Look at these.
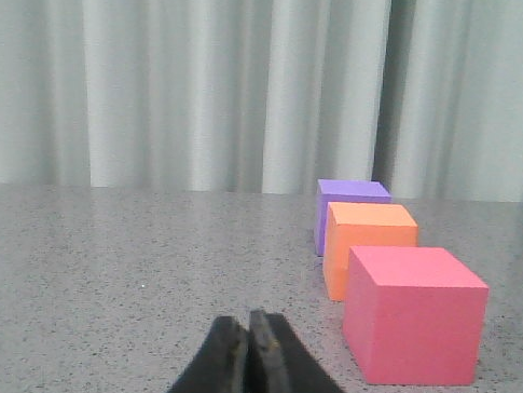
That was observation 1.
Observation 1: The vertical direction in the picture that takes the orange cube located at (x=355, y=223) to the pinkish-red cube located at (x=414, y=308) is down.
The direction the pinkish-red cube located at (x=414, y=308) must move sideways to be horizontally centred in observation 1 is left.
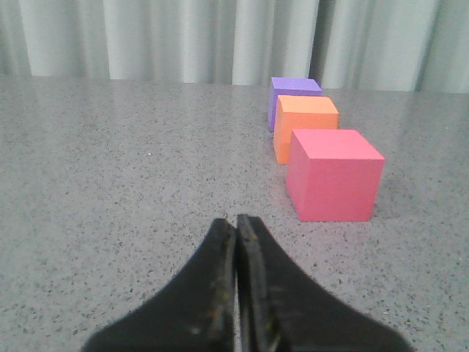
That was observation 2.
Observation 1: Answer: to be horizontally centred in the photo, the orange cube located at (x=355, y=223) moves left.
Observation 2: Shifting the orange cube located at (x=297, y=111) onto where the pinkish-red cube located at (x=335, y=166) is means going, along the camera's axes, 1.4 cm right, 5.5 cm down and 9.1 cm back.
